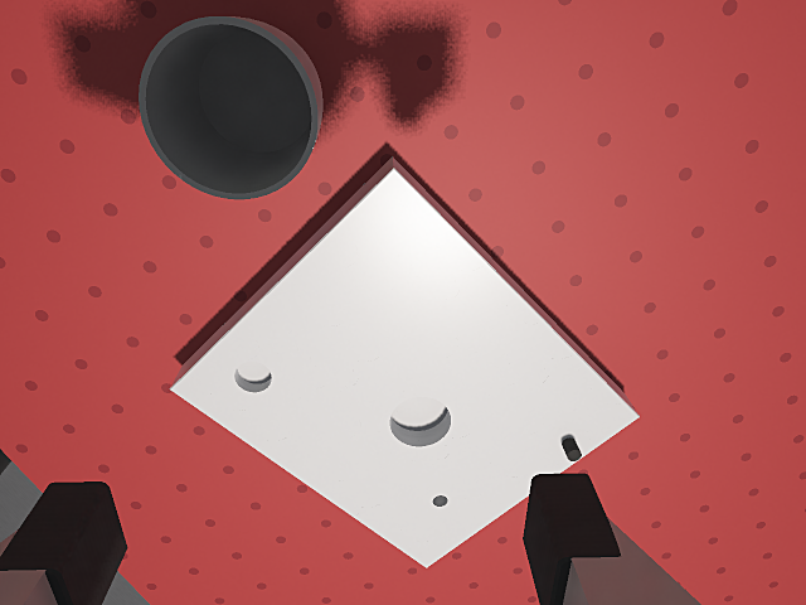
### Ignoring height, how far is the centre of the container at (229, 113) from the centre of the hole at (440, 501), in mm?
205

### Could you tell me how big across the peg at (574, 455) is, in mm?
7

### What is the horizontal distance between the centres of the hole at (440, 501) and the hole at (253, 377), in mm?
114

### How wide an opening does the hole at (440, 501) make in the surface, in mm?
7

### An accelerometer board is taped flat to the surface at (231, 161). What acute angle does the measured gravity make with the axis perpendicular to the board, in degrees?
85

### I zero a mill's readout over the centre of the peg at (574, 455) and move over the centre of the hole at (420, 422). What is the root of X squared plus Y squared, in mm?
73

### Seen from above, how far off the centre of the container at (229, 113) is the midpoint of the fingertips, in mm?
63

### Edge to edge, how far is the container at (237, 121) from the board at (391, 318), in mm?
27

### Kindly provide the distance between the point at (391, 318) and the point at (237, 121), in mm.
99

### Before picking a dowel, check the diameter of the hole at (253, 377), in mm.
16

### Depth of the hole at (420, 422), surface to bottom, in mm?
12

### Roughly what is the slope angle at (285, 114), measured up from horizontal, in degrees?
0

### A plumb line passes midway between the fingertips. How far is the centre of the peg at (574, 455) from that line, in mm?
144

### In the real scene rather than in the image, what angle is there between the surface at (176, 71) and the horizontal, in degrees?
87

